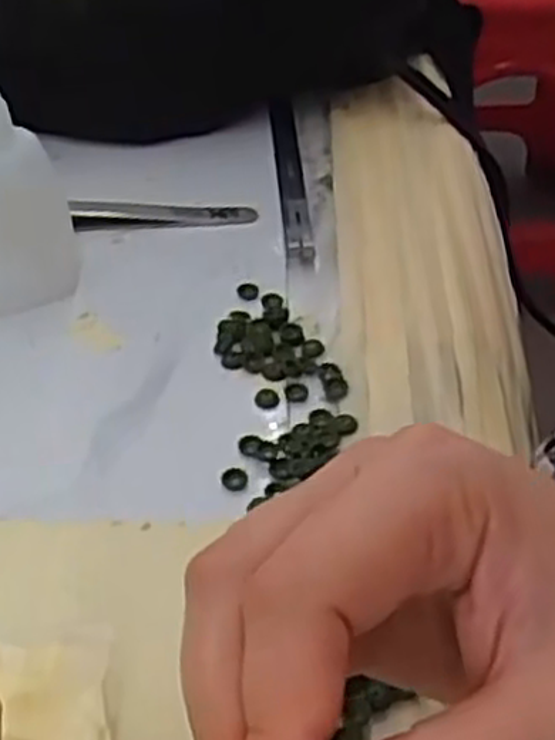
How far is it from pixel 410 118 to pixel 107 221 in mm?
151

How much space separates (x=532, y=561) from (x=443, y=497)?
2.2 centimetres

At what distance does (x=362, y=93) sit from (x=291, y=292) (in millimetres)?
147

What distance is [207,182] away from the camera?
427 millimetres

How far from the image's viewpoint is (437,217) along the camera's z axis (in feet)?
1.34

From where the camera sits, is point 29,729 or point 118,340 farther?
point 118,340

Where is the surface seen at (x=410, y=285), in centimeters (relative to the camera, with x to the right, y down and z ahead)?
(4.9, -3.1, 37.3)

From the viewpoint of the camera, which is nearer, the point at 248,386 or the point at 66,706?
the point at 66,706

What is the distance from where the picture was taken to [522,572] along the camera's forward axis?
18.9 centimetres

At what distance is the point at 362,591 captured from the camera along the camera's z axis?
6.78 inches

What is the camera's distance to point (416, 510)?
182 mm

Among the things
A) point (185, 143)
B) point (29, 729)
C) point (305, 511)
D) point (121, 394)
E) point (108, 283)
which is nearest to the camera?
point (305, 511)

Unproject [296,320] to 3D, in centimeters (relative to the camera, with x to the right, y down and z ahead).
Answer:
(0.7, -1.8, 36.9)

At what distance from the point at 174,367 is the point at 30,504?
0.07m

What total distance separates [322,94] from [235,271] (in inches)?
5.13

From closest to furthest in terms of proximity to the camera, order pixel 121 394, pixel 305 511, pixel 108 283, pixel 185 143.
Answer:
pixel 305 511 → pixel 121 394 → pixel 108 283 → pixel 185 143

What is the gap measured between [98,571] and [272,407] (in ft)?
0.27

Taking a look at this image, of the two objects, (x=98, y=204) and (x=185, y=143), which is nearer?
(x=98, y=204)

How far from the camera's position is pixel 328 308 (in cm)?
37.0

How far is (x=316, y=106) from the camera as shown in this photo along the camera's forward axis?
18.34 inches

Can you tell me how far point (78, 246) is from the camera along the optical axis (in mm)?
398

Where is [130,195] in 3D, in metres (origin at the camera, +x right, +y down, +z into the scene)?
(-0.062, -0.073, 0.417)

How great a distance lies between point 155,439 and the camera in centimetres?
32.9
